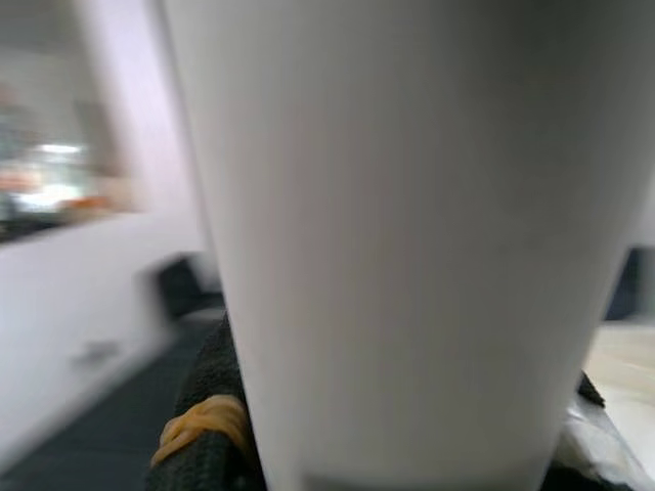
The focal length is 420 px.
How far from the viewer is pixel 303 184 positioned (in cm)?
5.0

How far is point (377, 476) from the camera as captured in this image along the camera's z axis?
0.066m

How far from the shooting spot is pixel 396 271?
0.051 m

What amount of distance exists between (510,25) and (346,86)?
0.017 meters

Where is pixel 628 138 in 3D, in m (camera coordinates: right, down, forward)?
(0.034, -0.012, 0.047)

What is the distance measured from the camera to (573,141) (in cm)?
4.6

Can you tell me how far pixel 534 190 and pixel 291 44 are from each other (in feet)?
0.103

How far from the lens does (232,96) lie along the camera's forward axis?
0.049 meters

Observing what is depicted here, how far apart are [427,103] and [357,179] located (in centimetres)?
1.1

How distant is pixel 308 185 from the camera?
0.050 metres

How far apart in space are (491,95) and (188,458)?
6.8 centimetres

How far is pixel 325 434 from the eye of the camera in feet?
0.210

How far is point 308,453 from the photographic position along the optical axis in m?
0.067

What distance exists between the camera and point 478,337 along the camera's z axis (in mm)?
53

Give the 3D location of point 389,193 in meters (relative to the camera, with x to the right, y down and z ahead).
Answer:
(0.007, -0.006, 0.048)

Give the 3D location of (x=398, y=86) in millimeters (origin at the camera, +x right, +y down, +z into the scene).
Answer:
(8, -17, 44)

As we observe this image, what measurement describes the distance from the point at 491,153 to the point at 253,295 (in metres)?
0.036
